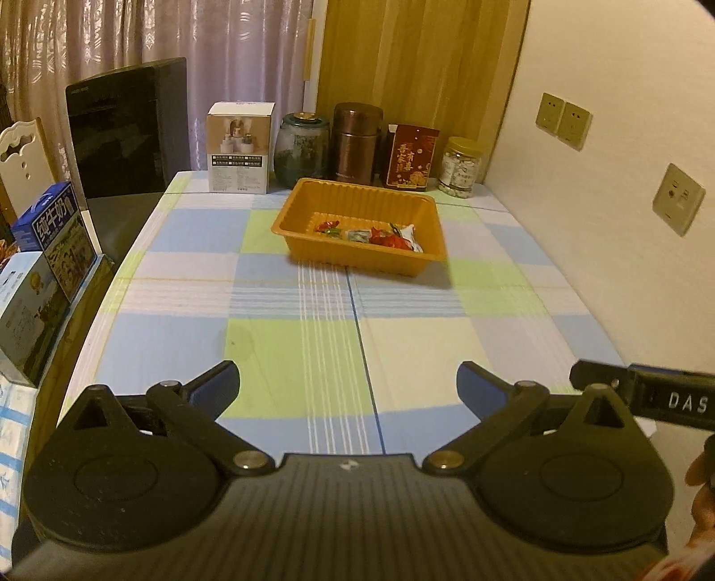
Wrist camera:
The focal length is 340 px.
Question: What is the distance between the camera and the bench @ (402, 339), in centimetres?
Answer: Depth: 45.1 centimetres.

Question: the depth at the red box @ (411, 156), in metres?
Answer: 0.740 metres or so.

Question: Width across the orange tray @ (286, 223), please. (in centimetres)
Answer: Around 27.6 centimetres, I'd say.

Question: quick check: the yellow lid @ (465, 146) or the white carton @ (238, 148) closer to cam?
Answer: The white carton is nearer.

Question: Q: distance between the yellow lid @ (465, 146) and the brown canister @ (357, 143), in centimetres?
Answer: It comes to 27.9 centimetres.

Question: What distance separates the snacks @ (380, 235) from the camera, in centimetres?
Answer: Looks like 57.4 centimetres.

